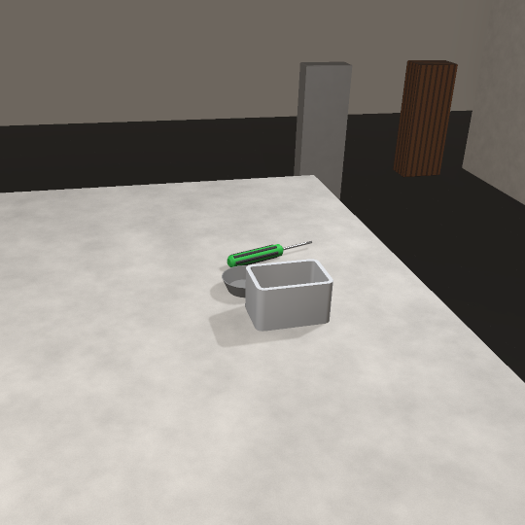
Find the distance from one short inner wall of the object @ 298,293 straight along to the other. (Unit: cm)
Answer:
7.5
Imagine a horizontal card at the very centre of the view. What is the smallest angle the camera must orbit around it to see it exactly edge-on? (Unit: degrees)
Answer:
27
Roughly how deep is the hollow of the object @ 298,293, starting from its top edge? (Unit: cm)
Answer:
4.5
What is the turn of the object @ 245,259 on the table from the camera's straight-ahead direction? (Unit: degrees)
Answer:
57
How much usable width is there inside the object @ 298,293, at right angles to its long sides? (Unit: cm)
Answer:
4.9
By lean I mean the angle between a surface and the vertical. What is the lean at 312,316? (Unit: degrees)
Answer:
0
